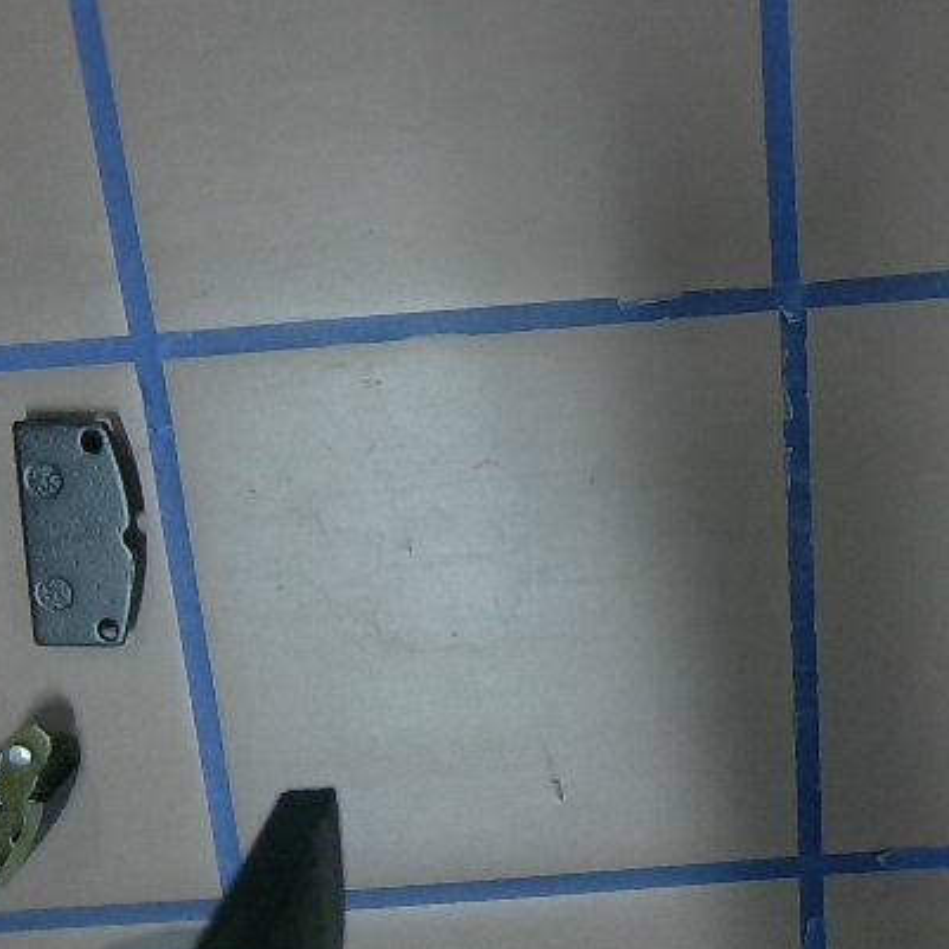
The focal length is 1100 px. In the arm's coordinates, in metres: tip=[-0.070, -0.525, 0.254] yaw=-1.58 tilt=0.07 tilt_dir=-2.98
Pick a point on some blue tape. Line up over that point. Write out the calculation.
Blue tape: at (169, 502)
Spot straight below the gripper: (613, 443)
Gap right in the image ~ -0.172 m
Gap up in the image ~ -0.021 m
Image right, in the arm's axes = (cos(yaw), sin(yaw)) = (cos(-1.58), sin(-1.58)) = (-0.009, -1.000)
Image up, in the arm's axes = (-sin(yaw), cos(yaw)) = (1.000, -0.009)
Move = gap right * image right + gap up * image up = -0.172 * (-0.009, -1.000) + (-0.021) * (1.000, -0.009) = (-0.019, 0.172) m
New position = tip + move = (-0.070, -0.525) + (-0.019, 0.172) = (-0.089, -0.353) m
Distance to move = sqrt((-0.019)**2 + 0.172**2) = 0.173 m
Already lined up (within 0.02 m)? 0.173 >= 0.02, so no
